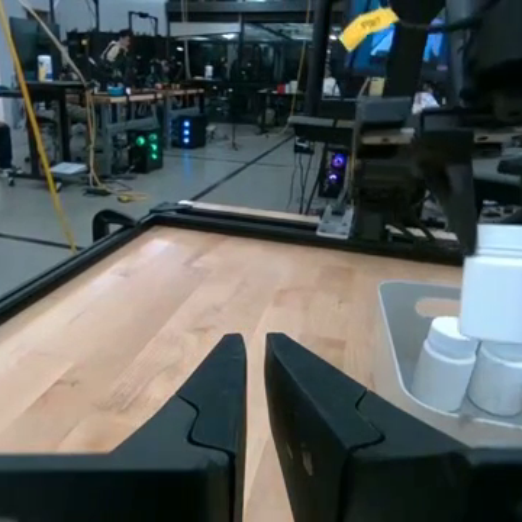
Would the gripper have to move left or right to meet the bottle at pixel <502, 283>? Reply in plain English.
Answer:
To reach the bottle at pixel <502, 283>, the hand has to go right.
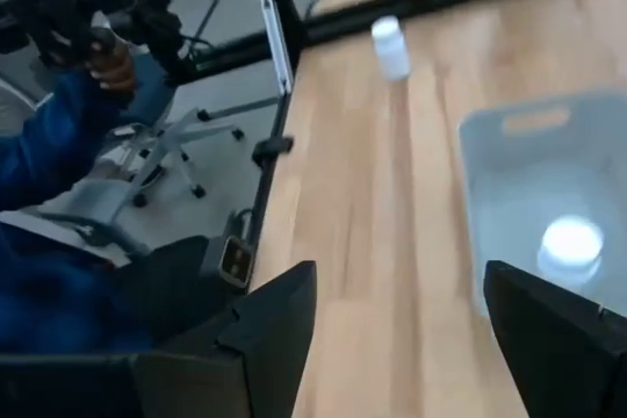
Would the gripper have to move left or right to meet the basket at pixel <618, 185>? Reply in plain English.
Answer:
To reach the basket at pixel <618, 185>, the hand has to go right.
